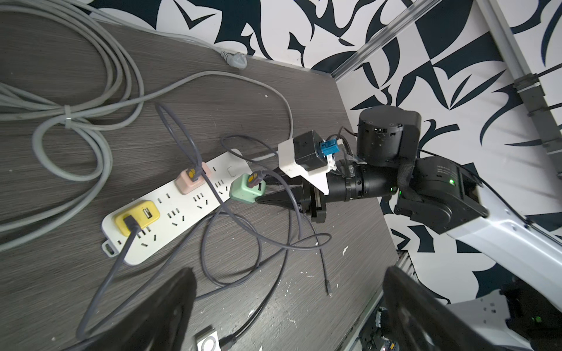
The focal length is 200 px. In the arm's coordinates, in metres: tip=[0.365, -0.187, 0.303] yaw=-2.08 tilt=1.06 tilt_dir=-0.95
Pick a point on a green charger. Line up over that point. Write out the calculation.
Green charger: at (245, 189)
Going straight down, the gripper lands at: (173, 272)
Error right in the picture ≈ 0.050 m
Error up in the picture ≈ 0.101 m
Picture right, in the arm's axes = (cos(yaw), sin(yaw)) = (cos(-2.08), sin(-2.08)) = (-0.487, -0.873)
Picture up, in the arm's axes = (-sin(yaw), cos(yaw)) = (0.873, -0.487)
Move = error right · picture right + error up · picture up = 0.050 · (-0.487, -0.873) + 0.101 · (0.873, -0.487) = (0.064, -0.093) m
Goal = tip + move = (0.365, -0.187) + (0.064, -0.093) = (0.429, -0.280) m
Length of the move = √(0.064² + (-0.093)²) = 0.113 m
Already lined up (within 0.02 m)? 0.113 ≥ 0.02, so no
